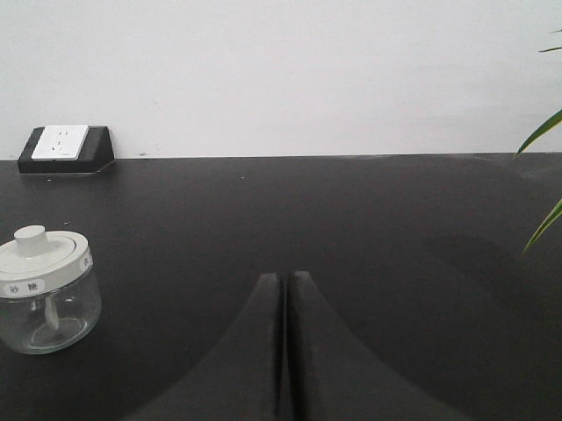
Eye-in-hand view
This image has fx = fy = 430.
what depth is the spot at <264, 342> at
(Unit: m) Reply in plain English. Around 0.082 m.
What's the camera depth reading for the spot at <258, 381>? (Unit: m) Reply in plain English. That's 0.068 m.
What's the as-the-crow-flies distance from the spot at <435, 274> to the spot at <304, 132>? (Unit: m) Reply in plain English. About 0.463 m, straight-line.
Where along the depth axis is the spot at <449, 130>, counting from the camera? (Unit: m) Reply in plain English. I'd estimate 0.852 m.
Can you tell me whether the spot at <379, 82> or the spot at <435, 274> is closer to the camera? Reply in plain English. The spot at <435, 274> sits closer.
